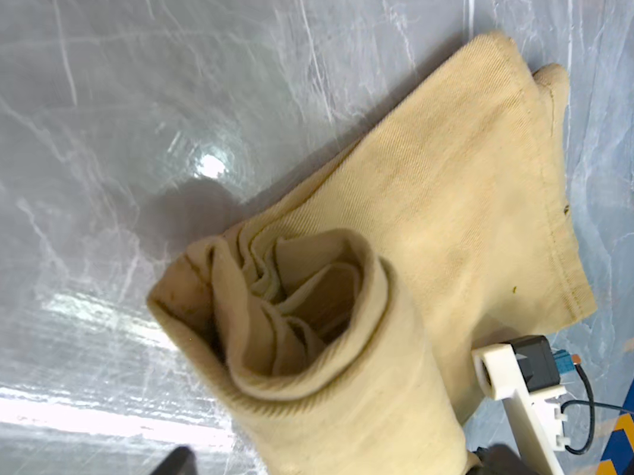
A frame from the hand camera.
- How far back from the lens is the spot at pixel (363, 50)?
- Around 20.2 cm.
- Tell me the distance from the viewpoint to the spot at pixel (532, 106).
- Approximately 23.9 cm.
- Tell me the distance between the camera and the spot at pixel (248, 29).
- The camera is 16.9 cm from the spot at pixel (248, 29).
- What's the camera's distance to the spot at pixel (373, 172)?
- Depth: 20.9 cm.
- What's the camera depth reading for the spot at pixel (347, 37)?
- Roughly 19.6 cm.
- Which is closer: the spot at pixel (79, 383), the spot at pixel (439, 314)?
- It looks like the spot at pixel (79, 383) is nearer.
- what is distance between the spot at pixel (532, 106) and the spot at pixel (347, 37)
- It comes to 12.7 cm.
